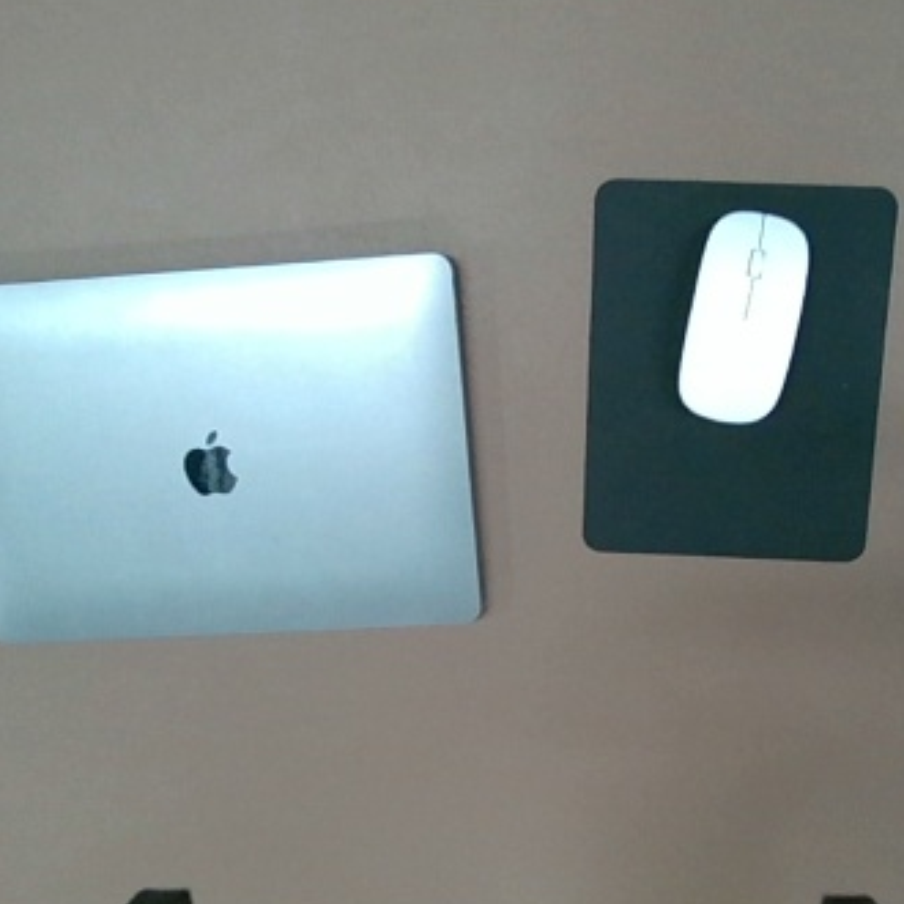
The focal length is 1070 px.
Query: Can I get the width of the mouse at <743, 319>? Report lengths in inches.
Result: Probably around 2 in.
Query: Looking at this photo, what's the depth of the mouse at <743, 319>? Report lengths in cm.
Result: 57 cm or so.
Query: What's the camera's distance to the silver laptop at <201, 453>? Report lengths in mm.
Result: It's roughly 614 mm from the lens.
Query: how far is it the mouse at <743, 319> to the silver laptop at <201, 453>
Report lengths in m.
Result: approx 0.32 m
